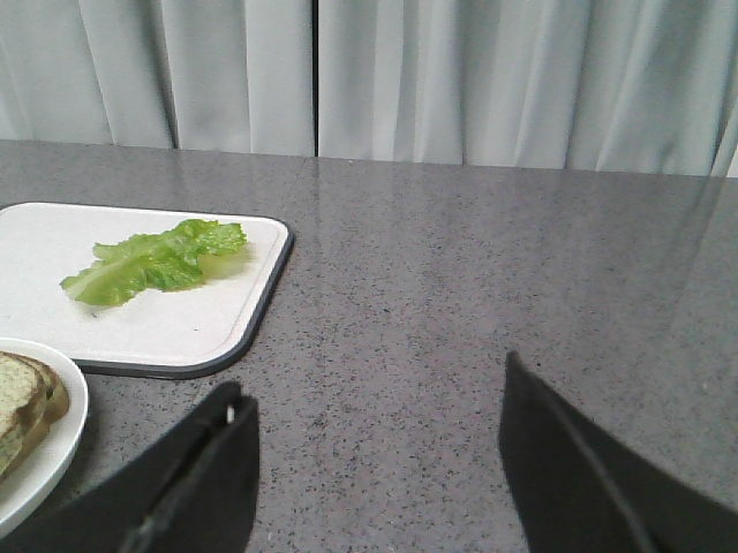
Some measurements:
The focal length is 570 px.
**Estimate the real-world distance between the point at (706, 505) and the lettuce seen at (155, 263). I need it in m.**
0.475 m

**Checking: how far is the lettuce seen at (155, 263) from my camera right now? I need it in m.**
0.488 m

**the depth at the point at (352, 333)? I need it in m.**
0.445 m

